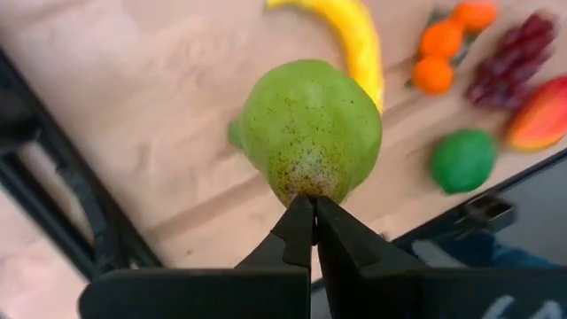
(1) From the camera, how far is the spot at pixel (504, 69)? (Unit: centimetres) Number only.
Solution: 33.6
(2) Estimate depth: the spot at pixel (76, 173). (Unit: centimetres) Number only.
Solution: 29.0
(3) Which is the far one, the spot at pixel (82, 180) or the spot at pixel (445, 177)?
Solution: spot at pixel (445, 177)
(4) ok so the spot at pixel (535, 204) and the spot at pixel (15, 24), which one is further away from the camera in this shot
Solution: spot at pixel (535, 204)
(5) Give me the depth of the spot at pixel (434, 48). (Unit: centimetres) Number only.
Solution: 32.0
